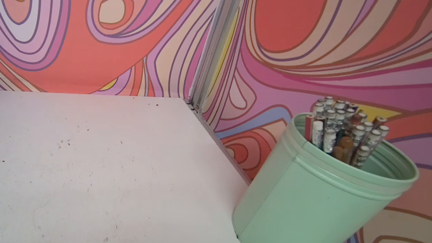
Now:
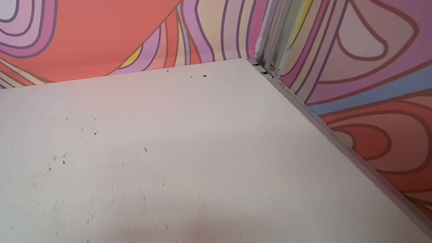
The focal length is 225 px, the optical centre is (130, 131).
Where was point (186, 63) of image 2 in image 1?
[145, 94]
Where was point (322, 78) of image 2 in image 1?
[222, 116]
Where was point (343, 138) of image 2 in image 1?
[230, 152]
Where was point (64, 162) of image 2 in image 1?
[68, 144]
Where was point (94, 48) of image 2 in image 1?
[83, 74]
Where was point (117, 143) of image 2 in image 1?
[102, 137]
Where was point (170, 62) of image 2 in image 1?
[134, 92]
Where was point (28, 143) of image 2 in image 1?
[40, 131]
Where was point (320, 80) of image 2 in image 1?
[221, 118]
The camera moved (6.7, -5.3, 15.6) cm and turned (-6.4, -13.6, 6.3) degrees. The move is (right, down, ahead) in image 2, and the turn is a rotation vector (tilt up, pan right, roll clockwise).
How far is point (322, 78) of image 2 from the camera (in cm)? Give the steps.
Match in image 1: (222, 116)
Lens distortion: small
Corrected for the turn = (222, 116) rotated by (6.4, 13.6, -6.3) degrees = (291, 71)
Shift in x = 291 − 322 = -31 px
Pixels from centre = 291 − 130 = 161 px
Depth = (focal length × move right − pixels from centre × move ahead) ÷ shift = (225 × 6.7 − 161 × 15.6) ÷ (-31) = (1507.5 − 2511.6) ÷ (-31) = -1004.1 ÷ (-31) = 32.4 cm
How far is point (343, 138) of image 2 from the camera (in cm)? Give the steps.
Match in image 1: (230, 152)
Lens distortion: small
Corrected for the turn = (230, 152) rotated by (6.4, 13.6, -6.3) degrees = (303, 112)
Shift in x = 303 − 343 = -40 px
Pixels from centre = 303 − 130 = 173 px
Depth = (focal length × move right − pixels from centre × move ahead) ÷ shift = (225 × 6.7 − 173 × 15.6) ÷ (-40) = (1507.5 − 2698.8) ÷ (-40) = -1191.3 ÷ (-40) = 29.8 cm
